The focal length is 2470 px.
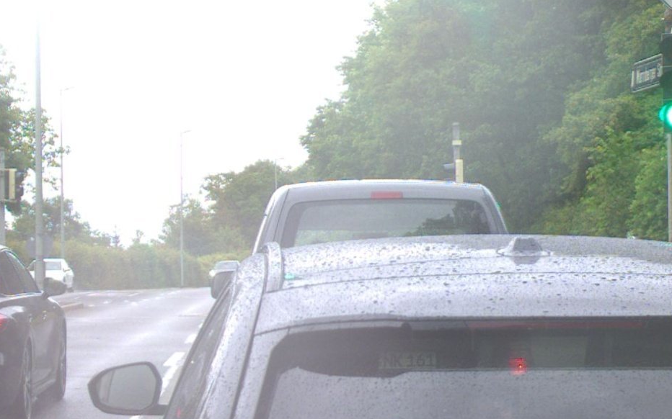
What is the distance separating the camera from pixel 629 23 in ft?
208

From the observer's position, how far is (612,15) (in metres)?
63.7

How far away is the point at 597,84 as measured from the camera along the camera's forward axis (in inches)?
2507

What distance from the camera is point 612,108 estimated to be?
195 feet

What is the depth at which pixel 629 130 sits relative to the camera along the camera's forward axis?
58537 millimetres

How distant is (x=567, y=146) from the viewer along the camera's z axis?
66.1 meters

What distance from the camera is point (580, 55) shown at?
65.1 metres
